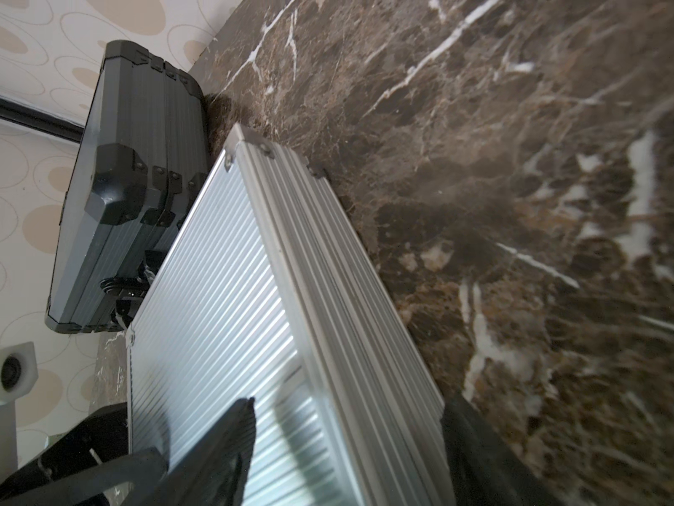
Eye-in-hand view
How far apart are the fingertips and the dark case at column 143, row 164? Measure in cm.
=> 27.6cm
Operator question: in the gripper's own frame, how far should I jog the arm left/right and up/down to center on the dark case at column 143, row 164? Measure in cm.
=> 18.8cm left; 3.9cm up
